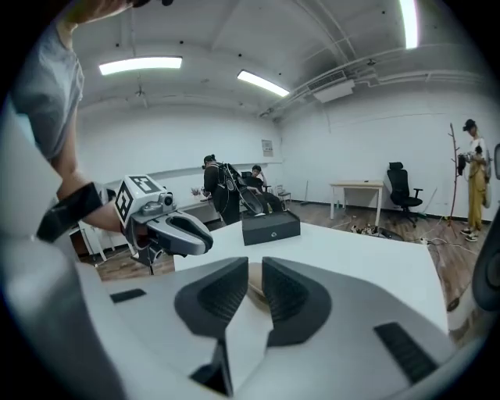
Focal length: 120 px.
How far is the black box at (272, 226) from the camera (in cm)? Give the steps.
True span ≈ 24.3 cm
Edge pixels: (242, 231), (299, 222)
Span in pixels = √((299 - 242)² + (231 - 222)²) = 58 px
Distance from the camera = focal length × true span / span in pixels = 120 × 24.3 / 58 = 50.3 cm
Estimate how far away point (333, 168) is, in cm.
287.6
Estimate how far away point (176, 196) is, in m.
2.448
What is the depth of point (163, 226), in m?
0.158
